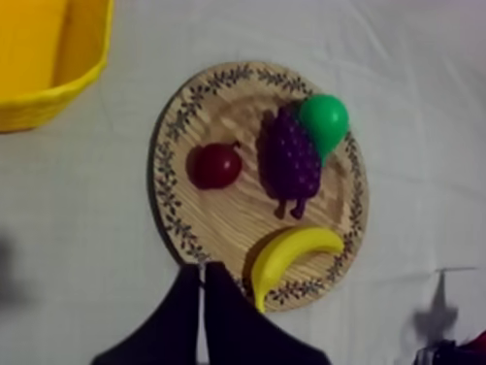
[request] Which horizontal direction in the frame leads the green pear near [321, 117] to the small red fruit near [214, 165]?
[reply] left
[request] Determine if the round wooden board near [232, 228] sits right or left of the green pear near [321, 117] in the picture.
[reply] left
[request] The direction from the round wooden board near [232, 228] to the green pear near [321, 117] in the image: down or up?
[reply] up
